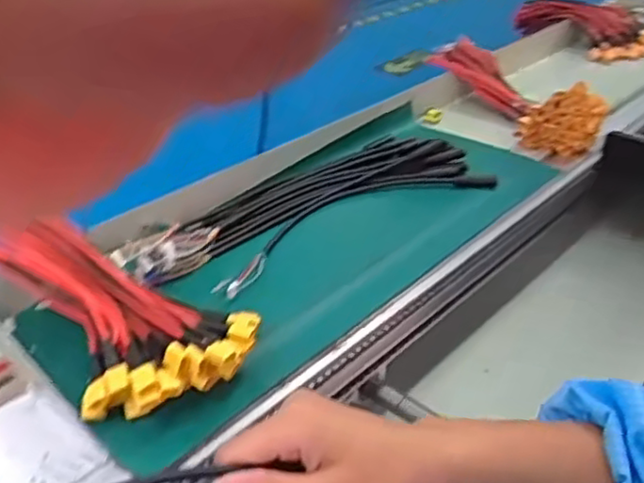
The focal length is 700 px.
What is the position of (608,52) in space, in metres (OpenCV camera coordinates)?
(0.467, -0.308, 1.140)

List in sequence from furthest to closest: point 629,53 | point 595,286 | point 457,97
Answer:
point 629,53
point 457,97
point 595,286

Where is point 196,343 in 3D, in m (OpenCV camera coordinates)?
(-0.090, 0.072, 0.501)

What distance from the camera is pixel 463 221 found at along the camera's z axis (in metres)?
0.725

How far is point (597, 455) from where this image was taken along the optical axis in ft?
1.209

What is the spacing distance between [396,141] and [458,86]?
0.187 meters

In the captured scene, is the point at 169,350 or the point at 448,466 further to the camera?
the point at 169,350

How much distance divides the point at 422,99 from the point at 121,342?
0.568 metres

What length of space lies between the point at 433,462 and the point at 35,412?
392 mm

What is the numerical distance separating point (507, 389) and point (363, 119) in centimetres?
36.1

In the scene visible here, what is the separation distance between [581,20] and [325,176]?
72.6cm

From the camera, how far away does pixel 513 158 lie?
0.846 m

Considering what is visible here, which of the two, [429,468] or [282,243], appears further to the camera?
[282,243]

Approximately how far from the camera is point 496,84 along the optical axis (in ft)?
3.122

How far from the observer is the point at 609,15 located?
1.252 m

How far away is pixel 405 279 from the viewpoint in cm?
65.0

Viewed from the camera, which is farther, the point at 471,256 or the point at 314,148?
the point at 314,148

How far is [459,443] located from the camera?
35.3 centimetres

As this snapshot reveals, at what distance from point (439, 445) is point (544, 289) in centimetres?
48.6

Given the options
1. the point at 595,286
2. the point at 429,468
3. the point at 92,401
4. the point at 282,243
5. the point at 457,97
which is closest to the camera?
the point at 429,468

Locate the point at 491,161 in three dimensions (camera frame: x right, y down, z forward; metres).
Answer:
(0.199, -0.094, 0.821)

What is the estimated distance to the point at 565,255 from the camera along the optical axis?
82.8 cm

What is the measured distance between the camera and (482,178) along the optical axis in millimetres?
790
